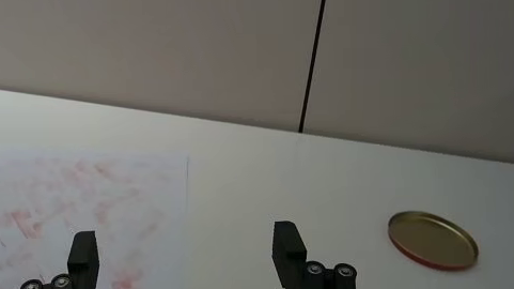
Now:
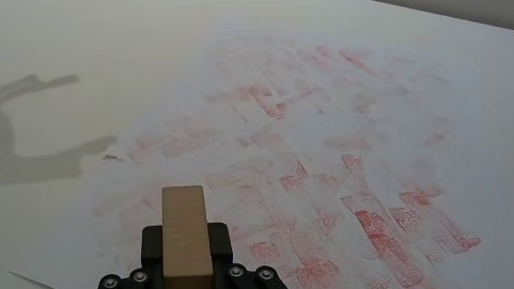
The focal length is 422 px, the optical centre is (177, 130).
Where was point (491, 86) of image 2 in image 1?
[199, 176]
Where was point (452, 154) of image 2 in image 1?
[158, 241]
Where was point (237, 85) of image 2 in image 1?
[3, 212]
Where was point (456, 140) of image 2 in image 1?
[164, 228]
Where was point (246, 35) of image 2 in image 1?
[19, 161]
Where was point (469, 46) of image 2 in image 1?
[193, 142]
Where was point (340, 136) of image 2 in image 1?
hidden
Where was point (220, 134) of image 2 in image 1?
out of view
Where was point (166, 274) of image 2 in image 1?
out of view
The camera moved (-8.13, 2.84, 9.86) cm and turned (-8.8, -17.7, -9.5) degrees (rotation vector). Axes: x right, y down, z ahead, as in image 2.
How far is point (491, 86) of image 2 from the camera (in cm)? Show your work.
Match in image 1: (199, 176)
Lens distortion: small
Corrected for the turn = (199, 176) rotated by (8.8, 17.7, 9.5) degrees = (332, 126)
Disparity in x = 332 - 491 = -159 px
Pixels from centre = 332 - 177 = 155 px
Depth = (focal length * move right - pixels from centre * move ahead) / disparity = (422 * (-8.13) - 155 * 9.86) / (-159) = (-3430.86 - 1528.3) / (-159) = -4959.16 / (-159) = 31.2 cm
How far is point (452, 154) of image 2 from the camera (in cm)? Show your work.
Match in image 1: (158, 241)
Lens distortion: small
Corrected for the turn = (158, 241) rotated by (8.8, 17.7, 9.5) degrees = (276, 182)
Disparity in x = 276 - 452 = -176 px
Pixels from centre = 276 - 177 = 99 px
Depth = (focal length * move right - pixels from centre * move ahead) / disparity = (422 * (-8.13) - 99 * 9.86) / (-176) = (-3430.86 - 976.14) / (-176) = -4407 / (-176) = 25.0 cm
